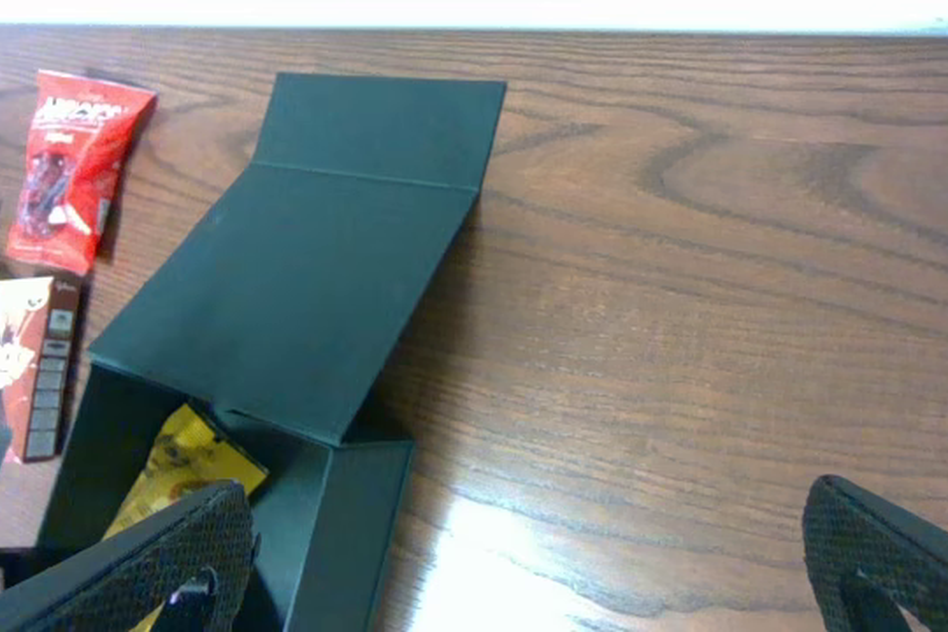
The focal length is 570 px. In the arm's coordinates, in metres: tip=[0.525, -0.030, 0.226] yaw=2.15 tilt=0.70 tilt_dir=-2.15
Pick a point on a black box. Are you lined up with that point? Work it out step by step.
Black box: at (257, 327)
Where the gripper would land if it went straight down: (656, 457)
Gap right in the picture: about -0.228 m
Gap up in the picture: about 0.073 m
Picture right, in the arm's axes = (cos(yaw), sin(yaw)) = (cos(2.15), sin(2.15)) = (-0.547, 0.837)
Picture up, in the arm's axes = (-sin(yaw), cos(yaw)) = (-0.837, -0.547)
Move = gap right * picture right + gap up * picture up = -0.228 * (-0.547, 0.837) + 0.073 * (-0.837, -0.547) = (0.064, -0.231) m
New position = tip + move = (0.525, -0.030) + (0.064, -0.231) = (0.589, -0.261) m
Distance to move = sqrt(0.064^2 + (-0.231)^2) = 0.240 m
Lined up (within 0.02 m)? 0.240 >= 0.02, so no
